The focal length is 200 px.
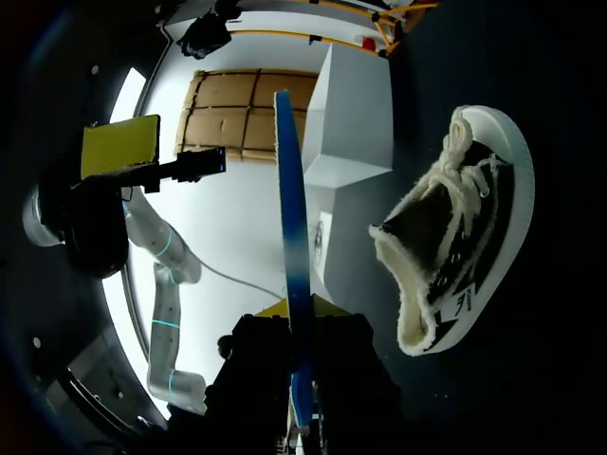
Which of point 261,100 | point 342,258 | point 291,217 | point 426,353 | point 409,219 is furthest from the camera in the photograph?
point 261,100

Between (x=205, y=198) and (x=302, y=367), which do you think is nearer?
(x=302, y=367)

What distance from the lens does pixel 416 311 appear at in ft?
0.573

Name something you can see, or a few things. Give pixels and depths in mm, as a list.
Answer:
- shoe [457,256]: 104 mm
- insole [292,237]: 74 mm

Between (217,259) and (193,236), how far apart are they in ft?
0.917

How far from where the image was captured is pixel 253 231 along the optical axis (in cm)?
151.7

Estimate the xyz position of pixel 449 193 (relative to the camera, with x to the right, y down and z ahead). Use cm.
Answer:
(10.2, -2.2, 11.4)

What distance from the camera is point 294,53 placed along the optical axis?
1254mm

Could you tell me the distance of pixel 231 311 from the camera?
155.4 centimetres

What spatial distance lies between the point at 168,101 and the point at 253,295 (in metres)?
1.957

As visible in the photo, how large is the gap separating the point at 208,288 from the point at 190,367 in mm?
1167

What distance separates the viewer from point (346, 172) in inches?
17.09

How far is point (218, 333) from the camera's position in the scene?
5.103 feet

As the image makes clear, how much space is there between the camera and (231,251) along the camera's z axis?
151.3 centimetres

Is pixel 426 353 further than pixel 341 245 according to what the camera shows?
No

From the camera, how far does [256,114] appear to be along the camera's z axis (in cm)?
129.7

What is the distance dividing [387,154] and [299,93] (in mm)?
1308

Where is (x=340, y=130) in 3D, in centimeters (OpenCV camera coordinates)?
(6.3, -16.6, 32.0)
